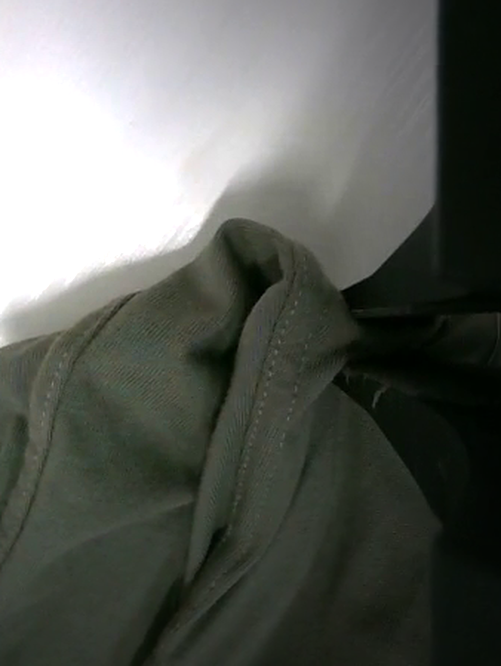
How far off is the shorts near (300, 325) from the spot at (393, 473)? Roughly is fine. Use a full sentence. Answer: Taking depth into account, the spot at (393, 473) and the shorts near (300, 325) are 0.05 meters apart.
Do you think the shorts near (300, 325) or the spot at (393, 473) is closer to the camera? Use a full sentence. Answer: Of the shorts near (300, 325) and the spot at (393, 473), the lower depth value goes to the shorts near (300, 325).
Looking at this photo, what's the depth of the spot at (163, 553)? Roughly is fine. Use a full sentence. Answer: The camera sees the spot at (163, 553) at a depth of 0.15 meters.
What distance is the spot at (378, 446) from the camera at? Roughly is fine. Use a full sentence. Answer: The spot at (378, 446) is at a depth of 0.15 meters.
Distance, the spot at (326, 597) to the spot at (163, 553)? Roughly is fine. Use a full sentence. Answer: A straight line from the spot at (326, 597) to the spot at (163, 553) would be 0.05 meters long.
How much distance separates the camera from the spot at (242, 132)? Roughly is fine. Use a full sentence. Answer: The z-distance from the camera to the spot at (242, 132) is 0.14 meters.
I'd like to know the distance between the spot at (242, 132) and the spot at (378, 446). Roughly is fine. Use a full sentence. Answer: The vector from the spot at (242, 132) to the spot at (378, 446) has a length of 0.09 meters.
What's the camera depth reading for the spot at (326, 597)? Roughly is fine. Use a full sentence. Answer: From the lens, the spot at (326, 597) is about 0.16 meters away.
